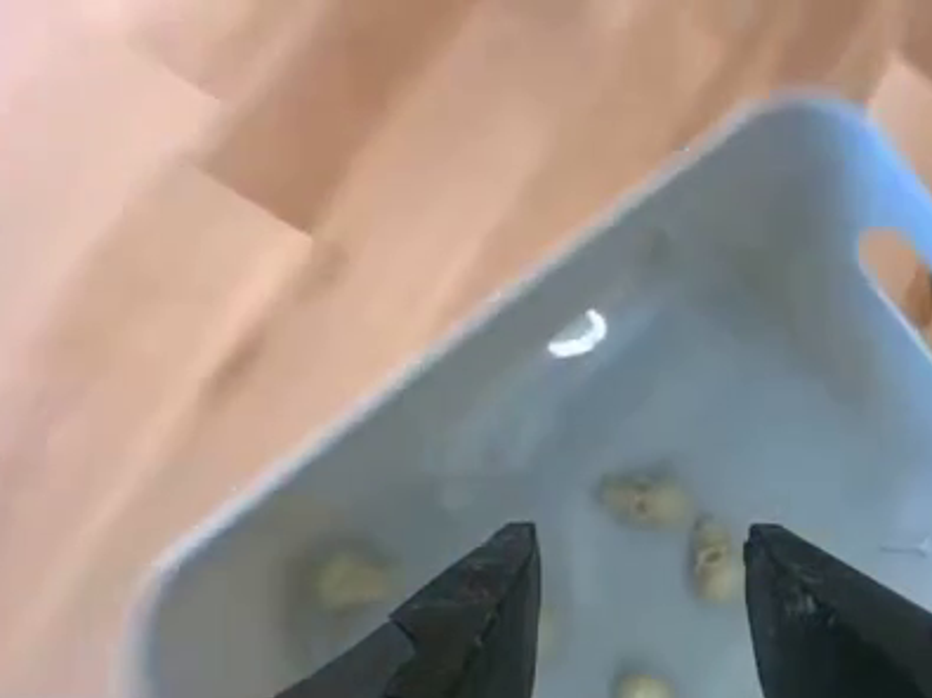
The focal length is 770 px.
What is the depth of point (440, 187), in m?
0.24
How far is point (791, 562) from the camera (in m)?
0.09
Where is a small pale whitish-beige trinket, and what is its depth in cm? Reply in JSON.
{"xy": [352, 585], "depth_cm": 21.6}
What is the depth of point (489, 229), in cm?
23.9
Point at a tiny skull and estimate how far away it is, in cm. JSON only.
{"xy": [713, 557], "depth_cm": 24.0}
